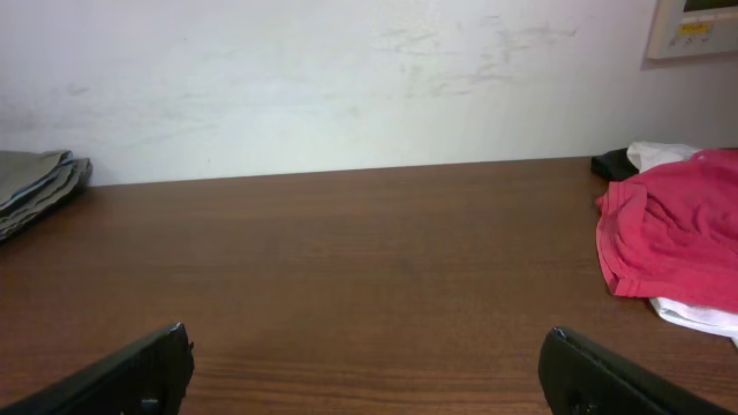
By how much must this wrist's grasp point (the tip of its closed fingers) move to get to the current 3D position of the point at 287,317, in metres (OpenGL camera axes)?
(-0.074, -0.071, -0.261)

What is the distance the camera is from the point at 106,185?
721 mm

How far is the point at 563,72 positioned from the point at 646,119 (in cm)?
15.7

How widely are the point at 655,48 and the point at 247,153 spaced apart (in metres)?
0.648

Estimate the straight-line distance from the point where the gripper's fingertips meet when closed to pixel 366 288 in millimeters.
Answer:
288

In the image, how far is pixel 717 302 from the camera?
29.5cm

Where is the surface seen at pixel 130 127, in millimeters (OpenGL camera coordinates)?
(-417, 140, -659)

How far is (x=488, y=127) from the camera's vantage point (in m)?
0.603

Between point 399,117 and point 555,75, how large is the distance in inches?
9.44

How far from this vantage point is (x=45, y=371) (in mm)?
327

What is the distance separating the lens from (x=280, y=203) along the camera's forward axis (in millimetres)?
569

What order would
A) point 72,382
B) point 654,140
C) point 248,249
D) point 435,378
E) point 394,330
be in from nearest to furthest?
point 72,382, point 435,378, point 394,330, point 248,249, point 654,140

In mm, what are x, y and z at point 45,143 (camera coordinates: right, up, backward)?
(-598, 117, -692)

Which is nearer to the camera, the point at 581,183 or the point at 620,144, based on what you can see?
the point at 581,183

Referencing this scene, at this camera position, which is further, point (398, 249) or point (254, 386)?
point (398, 249)

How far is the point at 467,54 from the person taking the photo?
1.816ft

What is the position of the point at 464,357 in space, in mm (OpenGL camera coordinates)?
(78, -120, -295)

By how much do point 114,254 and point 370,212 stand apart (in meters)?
0.344

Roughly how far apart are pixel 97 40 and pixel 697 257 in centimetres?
83.1

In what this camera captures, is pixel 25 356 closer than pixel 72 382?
No

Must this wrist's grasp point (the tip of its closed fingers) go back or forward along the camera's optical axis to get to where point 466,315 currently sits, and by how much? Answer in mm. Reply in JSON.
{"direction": "forward", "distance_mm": 238}

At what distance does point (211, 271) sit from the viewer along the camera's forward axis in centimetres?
43.4

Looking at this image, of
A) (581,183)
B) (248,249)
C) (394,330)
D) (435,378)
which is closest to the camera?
(435,378)

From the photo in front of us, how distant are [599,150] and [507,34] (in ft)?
0.806

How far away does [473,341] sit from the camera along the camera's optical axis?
1.008 feet

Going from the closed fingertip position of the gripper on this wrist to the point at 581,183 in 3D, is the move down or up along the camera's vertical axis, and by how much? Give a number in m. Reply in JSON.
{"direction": "up", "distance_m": 0.066}

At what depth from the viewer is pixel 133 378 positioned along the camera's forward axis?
0.071 meters
